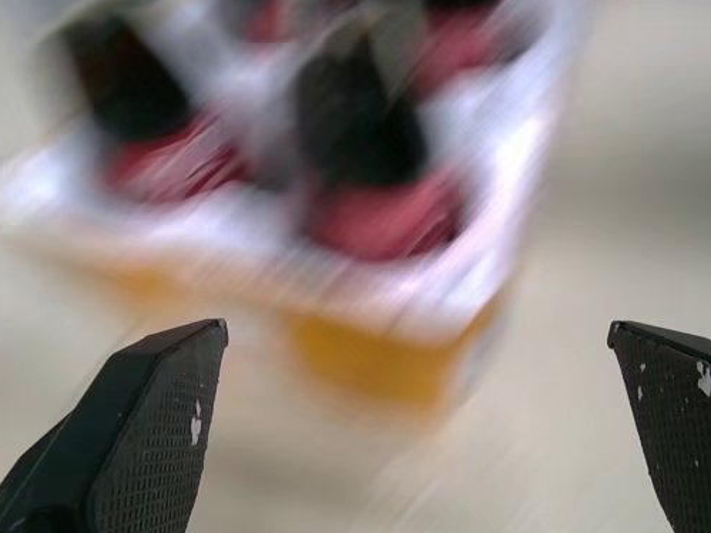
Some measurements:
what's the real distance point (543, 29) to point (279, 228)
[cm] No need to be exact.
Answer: roughly 13 cm
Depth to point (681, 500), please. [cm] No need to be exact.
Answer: roughly 8 cm
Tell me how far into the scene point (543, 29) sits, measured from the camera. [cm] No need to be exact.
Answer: roughly 22 cm
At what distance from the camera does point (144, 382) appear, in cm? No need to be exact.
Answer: roughly 7 cm
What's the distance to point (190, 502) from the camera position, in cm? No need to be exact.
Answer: roughly 8 cm
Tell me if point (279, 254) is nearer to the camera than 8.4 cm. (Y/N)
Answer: N
